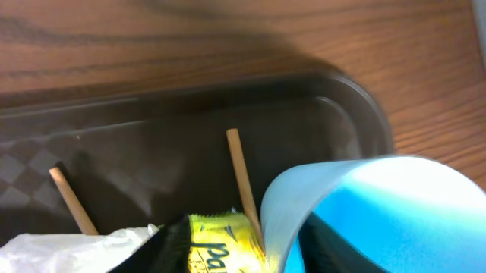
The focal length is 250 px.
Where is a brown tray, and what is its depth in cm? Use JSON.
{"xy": [139, 144], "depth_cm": 14.4}
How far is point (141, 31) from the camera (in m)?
0.150
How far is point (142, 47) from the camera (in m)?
0.150
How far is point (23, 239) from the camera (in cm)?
9.6
